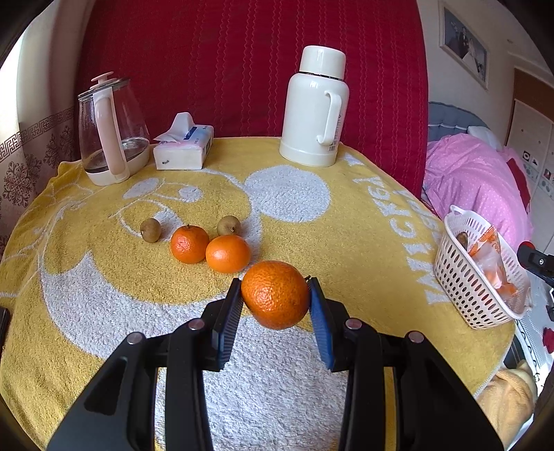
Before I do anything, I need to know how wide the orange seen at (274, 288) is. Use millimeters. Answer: I'd put it at 32mm.
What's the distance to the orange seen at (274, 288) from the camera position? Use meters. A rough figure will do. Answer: The orange seen at (274, 288) sits about 0.10m away.
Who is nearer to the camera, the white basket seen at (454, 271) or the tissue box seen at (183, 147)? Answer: the white basket
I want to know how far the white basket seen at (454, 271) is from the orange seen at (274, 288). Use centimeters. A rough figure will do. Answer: Straight line: 21cm.
